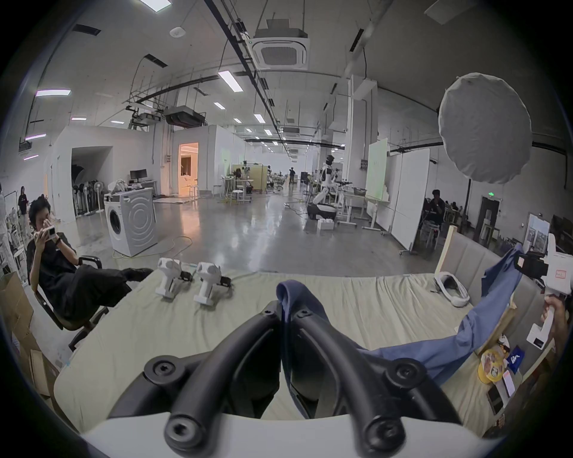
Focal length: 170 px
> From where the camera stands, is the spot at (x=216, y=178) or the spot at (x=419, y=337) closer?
the spot at (x=419, y=337)
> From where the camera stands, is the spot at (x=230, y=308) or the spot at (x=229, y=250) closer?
the spot at (x=230, y=308)
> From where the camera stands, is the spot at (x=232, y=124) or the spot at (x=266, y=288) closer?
the spot at (x=266, y=288)
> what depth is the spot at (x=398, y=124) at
5.06 m
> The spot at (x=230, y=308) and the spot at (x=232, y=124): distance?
7.93 m
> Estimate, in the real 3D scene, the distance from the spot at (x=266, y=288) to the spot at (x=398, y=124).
7.81 m
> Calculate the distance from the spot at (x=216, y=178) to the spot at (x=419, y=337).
7.11 m
